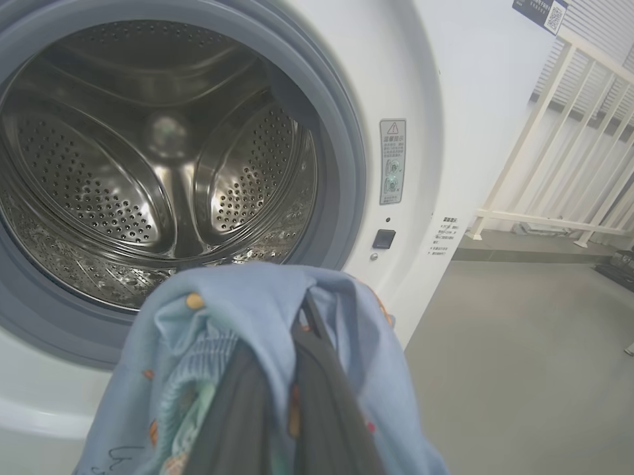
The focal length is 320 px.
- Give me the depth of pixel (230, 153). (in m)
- 0.594 m
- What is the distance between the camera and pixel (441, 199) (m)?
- 0.333 m
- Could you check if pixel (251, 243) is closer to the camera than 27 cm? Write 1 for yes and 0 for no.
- 0
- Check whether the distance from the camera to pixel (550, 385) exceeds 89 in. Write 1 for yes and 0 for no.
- 0
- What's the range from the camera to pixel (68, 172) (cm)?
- 50.6 cm
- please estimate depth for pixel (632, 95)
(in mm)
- 1643 mm
